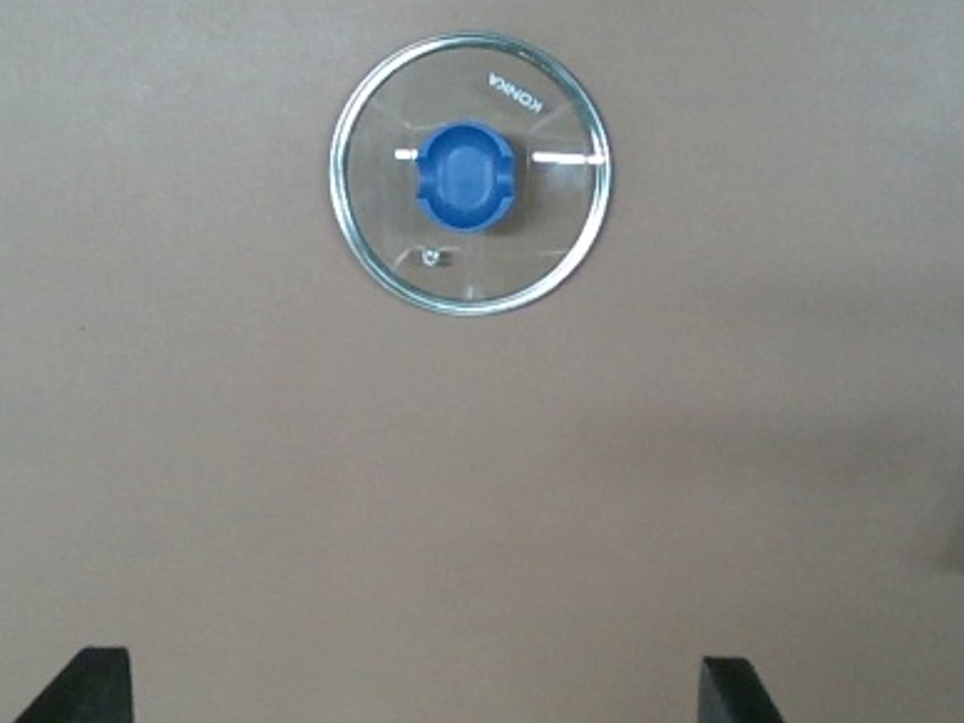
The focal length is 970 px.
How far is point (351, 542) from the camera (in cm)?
65.4
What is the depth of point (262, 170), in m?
0.607
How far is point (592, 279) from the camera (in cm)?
61.1
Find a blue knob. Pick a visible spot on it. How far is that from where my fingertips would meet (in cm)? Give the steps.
Where the fingertips would meet: pixel (416, 712), depth ≈ 16.4 cm
Blue knob: pixel (465, 162), depth ≈ 54.1 cm
Forward = object depth − fingertip depth = 54.1 − 16.4 = 37.7 cm
Right of the fingertips ≈ 0.4 cm
Down from the fingertips ≈ -16.7 cm
Total distance = √(forward² + right² + down²) = √(37.7² + 0.4² + (-16.7)²) = 41.2 cm
